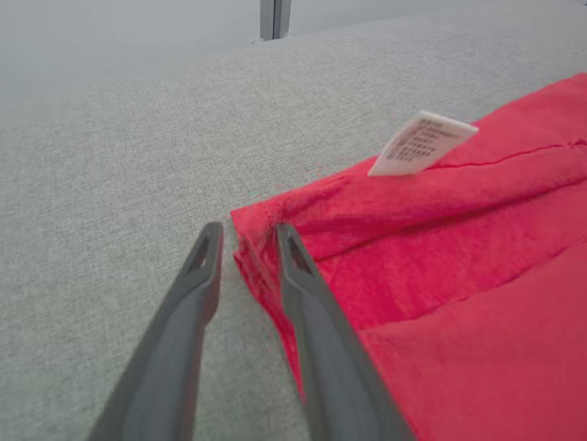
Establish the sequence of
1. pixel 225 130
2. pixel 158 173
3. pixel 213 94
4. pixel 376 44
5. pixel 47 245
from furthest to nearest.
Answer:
pixel 376 44 → pixel 213 94 → pixel 225 130 → pixel 158 173 → pixel 47 245

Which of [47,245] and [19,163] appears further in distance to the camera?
[19,163]

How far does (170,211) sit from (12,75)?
529 mm

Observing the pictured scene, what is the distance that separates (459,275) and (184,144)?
16.9 cm

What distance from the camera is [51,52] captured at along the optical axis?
42.4 cm

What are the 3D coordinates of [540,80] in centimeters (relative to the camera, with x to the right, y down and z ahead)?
(20.5, -11.6, 25.9)

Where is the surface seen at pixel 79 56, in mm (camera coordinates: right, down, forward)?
(-359, -277, 449)

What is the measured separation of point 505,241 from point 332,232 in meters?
0.086

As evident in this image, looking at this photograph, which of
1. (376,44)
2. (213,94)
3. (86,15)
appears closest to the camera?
(213,94)

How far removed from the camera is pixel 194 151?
184 millimetres

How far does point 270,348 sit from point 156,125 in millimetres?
168

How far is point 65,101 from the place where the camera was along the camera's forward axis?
8.87 inches

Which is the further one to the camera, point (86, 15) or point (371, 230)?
point (86, 15)

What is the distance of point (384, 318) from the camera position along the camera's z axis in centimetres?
12.8

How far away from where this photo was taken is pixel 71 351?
112mm

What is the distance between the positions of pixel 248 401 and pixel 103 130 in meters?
0.197

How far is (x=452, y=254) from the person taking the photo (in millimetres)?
148

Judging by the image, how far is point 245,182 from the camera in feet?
0.556

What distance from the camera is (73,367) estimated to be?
0.109m

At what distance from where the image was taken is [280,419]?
0.358ft

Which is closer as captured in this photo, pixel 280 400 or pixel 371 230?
pixel 280 400

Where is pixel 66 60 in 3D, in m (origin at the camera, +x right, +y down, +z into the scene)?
(-0.380, -0.269, 0.443)

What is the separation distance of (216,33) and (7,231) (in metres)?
0.523
